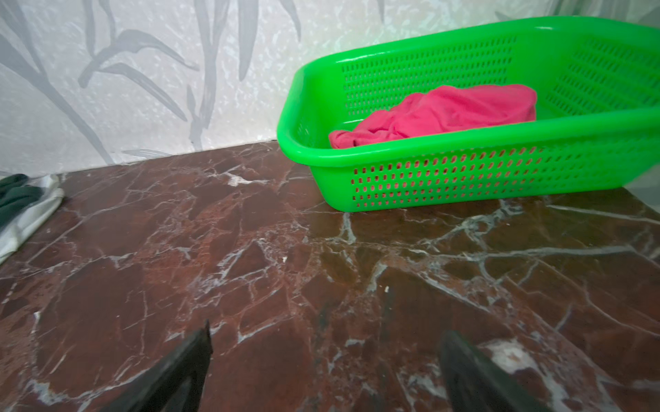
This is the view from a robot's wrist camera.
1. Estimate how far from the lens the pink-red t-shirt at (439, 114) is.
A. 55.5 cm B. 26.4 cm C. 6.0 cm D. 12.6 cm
B. 26.4 cm
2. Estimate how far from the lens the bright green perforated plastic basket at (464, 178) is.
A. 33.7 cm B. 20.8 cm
B. 20.8 cm
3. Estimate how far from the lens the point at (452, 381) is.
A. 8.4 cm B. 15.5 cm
A. 8.4 cm
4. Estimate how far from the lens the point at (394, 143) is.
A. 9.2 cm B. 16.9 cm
B. 16.9 cm
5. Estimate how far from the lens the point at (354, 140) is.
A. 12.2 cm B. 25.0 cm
B. 25.0 cm
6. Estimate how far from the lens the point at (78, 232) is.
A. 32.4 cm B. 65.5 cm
A. 32.4 cm
